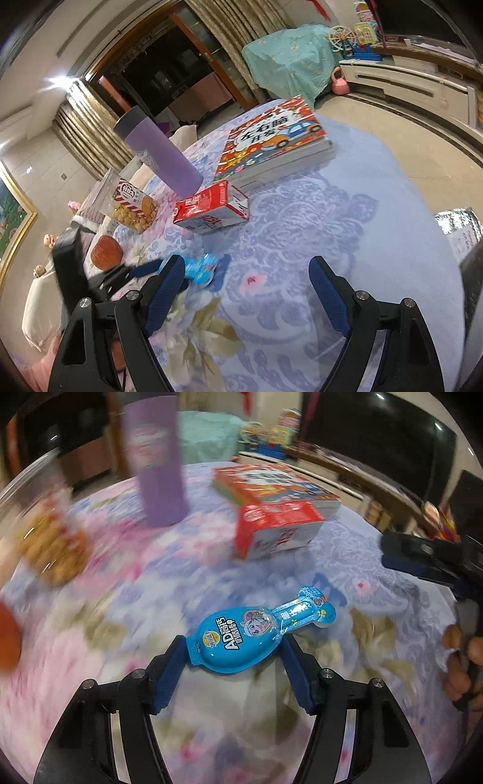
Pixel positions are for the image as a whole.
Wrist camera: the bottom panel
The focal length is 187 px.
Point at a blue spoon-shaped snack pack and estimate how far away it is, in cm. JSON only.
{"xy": [242, 642], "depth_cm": 10.3}
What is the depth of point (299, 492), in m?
0.228
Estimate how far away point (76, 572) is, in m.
0.159
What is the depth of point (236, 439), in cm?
129.1
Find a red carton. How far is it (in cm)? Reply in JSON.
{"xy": [277, 528], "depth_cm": 14.4}
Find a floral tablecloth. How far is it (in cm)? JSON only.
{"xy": [121, 603], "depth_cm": 14.1}
